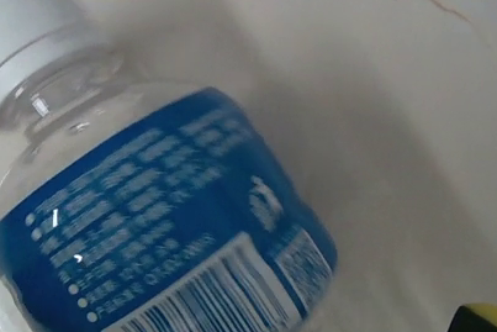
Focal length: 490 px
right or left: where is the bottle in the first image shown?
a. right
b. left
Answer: b
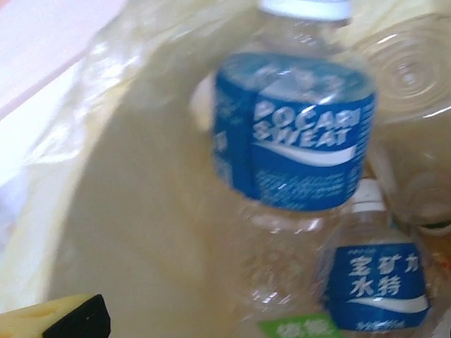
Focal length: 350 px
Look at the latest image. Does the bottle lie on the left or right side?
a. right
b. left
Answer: a
